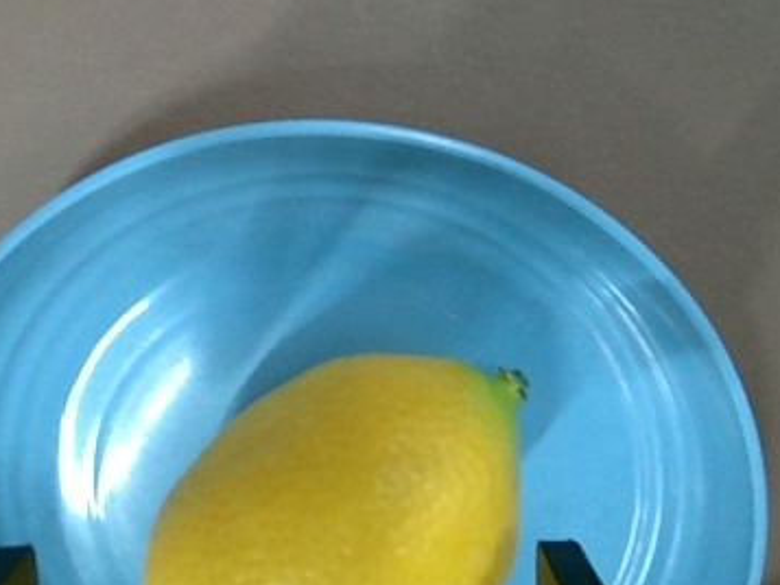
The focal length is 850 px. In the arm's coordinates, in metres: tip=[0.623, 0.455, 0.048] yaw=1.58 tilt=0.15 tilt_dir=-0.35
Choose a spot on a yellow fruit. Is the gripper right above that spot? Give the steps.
Yellow fruit: pixel (333, 548)
Spot straight below the gripper: (290, 555)
Error right in the image ≈ 0.009 m
Error up in the image ≈ 0.008 m
Image right, in the arm's axes = (cos(yaw), sin(yaw)) = (cos(1.58), sin(1.58)) = (-0.009, 1.000)
Image up, in the arm's axes = (-sin(yaw), cos(yaw)) = (-1.000, -0.009)
Move = error right × image right + error up × image up = 0.009 × (-0.009, 1.000) + 0.008 × (-1.000, -0.009) = (-0.008, 0.009) m
Target = tip + move = (0.623, 0.455) + (-0.008, 0.009) = (0.615, 0.464) m
Length of the move = √((-0.008)² + 0.009²) = 0.012 m
Lined up (within 0.02 m)? 0.012 < 0.02, so yes
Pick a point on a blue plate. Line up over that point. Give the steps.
Blue plate: pixel (226, 260)
Spot straight below the gripper: (290, 555)
Error right in the image ≈ -0.017 m
Error up in the image ≈ 0.049 m
Image right, in the arm's axes = (cos(yaw), sin(yaw)) = (cos(1.58), sin(1.58)) = (-0.009, 1.000)
Image up, in the arm's axes = (-sin(yaw), cos(yaw)) = (-1.000, -0.009)
Move = error right × image right + error up × image up = -0.017 × (-0.009, 1.000) + 0.049 × (-1.000, -0.009) = (-0.049, -0.017) m
Target = tip + move = (0.623, 0.455) + (-0.049, -0.017) = (0.574, 0.438) m
Length of the move = √((-0.049)² + (-0.017)²) = 0.052 m
Already lined up (within 0.02 m)? 0.052 ≥ 0.02, so no
